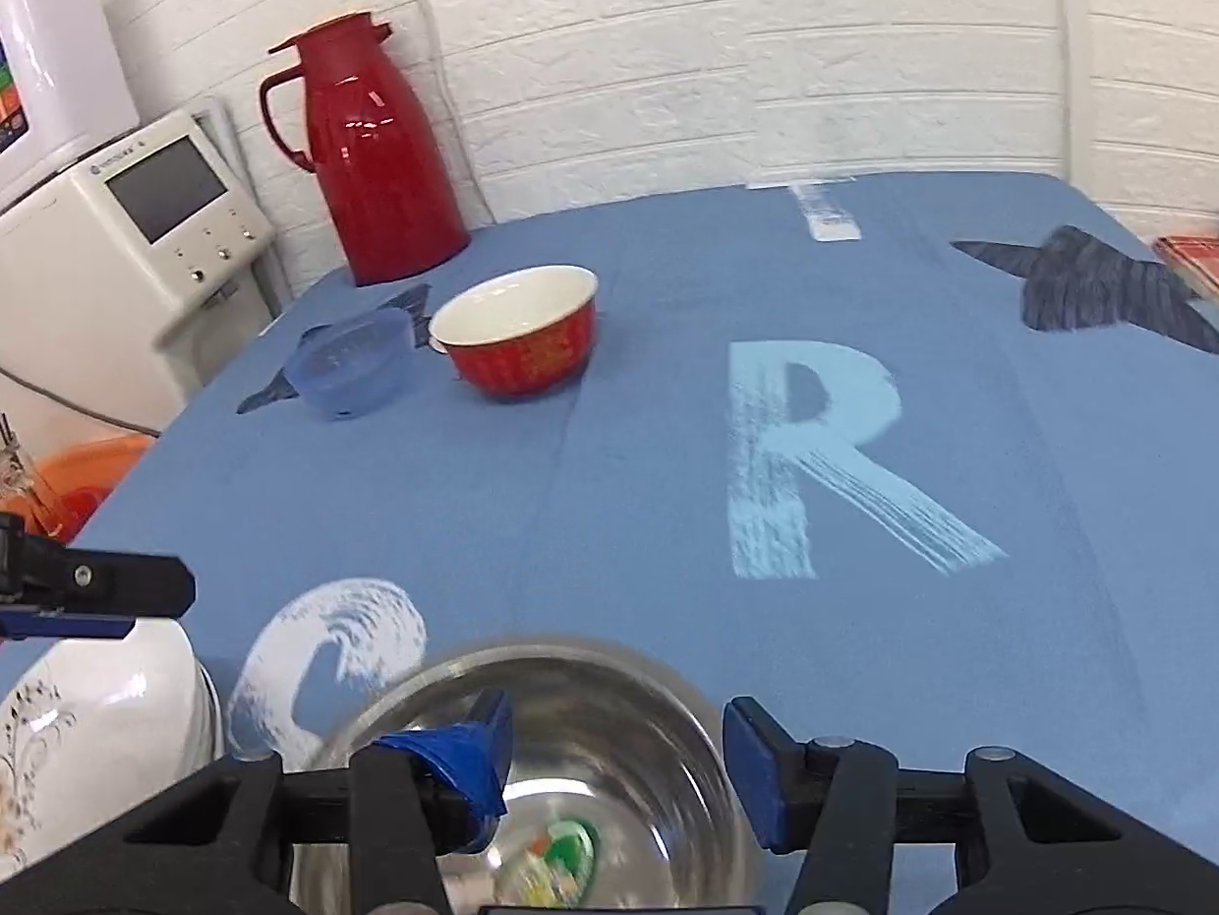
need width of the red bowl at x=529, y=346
About 9.0 cm across.
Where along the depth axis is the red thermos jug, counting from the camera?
It's roughly 65.2 cm from the lens.
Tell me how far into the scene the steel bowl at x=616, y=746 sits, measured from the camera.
The camera is 22.0 cm from the steel bowl at x=616, y=746.
